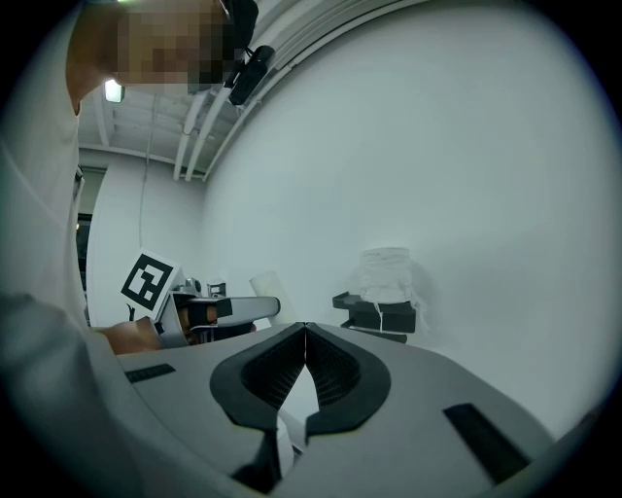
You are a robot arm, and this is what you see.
Question: I'd like to know the distance between the roll @ [388, 277] and the tube @ [268, 285]. In centimeters, please.
Answer: about 19.4 centimetres

Question: Depth to the tube @ [268, 285], please. In centimeters, please.
Answer: about 19.2 centimetres

Question: How far is the spot at [237, 166] to the spot at [362, 344]? In centimeters, please.
Answer: about 131.3 centimetres

Question: What's the length of the vector from the spot at [223, 223] to the spot at [232, 135]? In centimeters, please.
Answer: about 99.9 centimetres

Question: the camera and the roll @ [388, 277] less than 12 centimetres apart?
Answer: nope

Question: How do the spot at [362, 344] and the spot at [188, 223] compare, which is closer to the camera?
Answer: the spot at [362, 344]

